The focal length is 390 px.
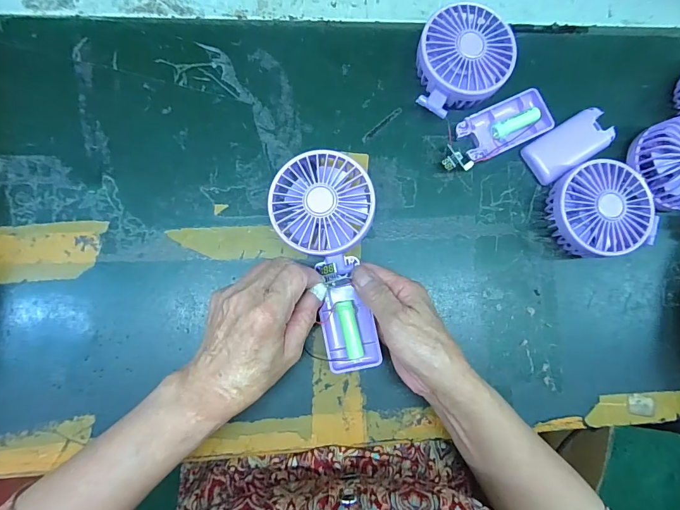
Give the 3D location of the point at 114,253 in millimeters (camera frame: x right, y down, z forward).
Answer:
(-196, -1, 358)

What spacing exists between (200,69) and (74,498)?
1.143ft

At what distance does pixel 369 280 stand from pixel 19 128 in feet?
1.104

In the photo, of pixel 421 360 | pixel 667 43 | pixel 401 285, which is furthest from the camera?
pixel 667 43

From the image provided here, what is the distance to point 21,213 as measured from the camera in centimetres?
36.2

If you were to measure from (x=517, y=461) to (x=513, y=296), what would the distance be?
0.142 metres

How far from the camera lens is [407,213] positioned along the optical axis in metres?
0.364

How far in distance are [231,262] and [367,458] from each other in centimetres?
20.8

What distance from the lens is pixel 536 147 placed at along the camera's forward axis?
1.187ft

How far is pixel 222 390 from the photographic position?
0.877 ft

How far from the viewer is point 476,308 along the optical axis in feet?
1.161

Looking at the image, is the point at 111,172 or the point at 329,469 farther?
the point at 111,172

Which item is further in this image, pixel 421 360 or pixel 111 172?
pixel 111 172

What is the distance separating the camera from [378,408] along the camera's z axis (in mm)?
344

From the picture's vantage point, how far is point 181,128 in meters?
0.371

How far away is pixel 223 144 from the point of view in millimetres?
369

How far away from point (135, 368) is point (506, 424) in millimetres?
307

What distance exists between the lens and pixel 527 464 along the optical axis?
0.915 feet

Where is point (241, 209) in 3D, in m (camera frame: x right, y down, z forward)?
(-0.088, -0.042, 0.363)

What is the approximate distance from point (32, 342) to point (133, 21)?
30.0 centimetres

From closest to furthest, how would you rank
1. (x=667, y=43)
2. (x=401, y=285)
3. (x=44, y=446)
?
(x=401, y=285) → (x=44, y=446) → (x=667, y=43)

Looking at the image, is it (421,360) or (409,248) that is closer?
(421,360)

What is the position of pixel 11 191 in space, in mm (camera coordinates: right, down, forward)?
(-285, -56, 366)
